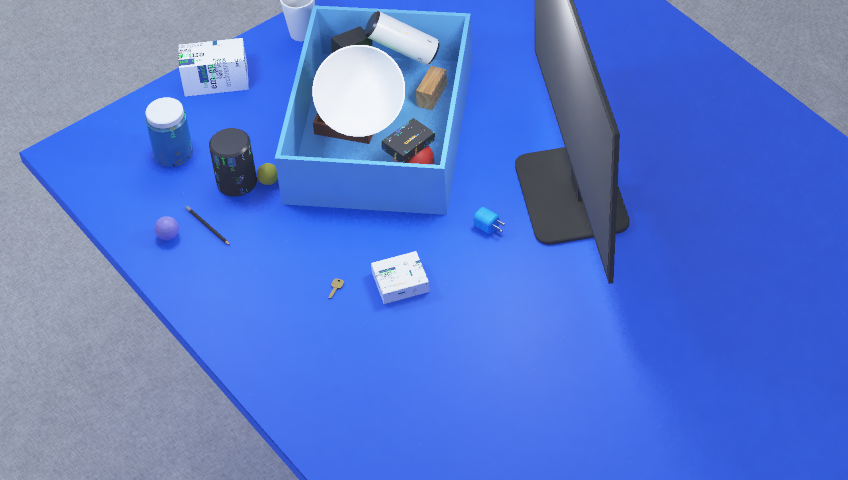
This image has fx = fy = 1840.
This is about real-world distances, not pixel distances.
est. distance the point at (298, 76) to the point at (514, 239): 0.51 meters
camera range to the point at (514, 239): 3.23 meters
depth order the point at (35, 41) vs the monitor located at (590, 138) - farther: the point at (35, 41)
farther object (the point at (269, 5) | the point at (427, 65)): the point at (269, 5)
foreground pick, the point at (408, 46) vs the point at (41, 211): the point at (408, 46)
the box located at (400, 277) range from camera: 3.15 meters
point-to-point distance the monitor located at (590, 138)–the box located at (400, 277): 0.42 meters
